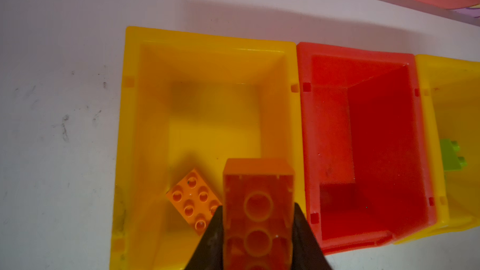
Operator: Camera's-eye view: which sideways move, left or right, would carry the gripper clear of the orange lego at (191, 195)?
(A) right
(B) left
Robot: (A) right
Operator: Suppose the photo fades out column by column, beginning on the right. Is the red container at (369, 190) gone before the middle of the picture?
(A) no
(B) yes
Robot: (B) yes
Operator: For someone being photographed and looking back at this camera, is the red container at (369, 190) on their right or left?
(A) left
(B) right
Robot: (A) left
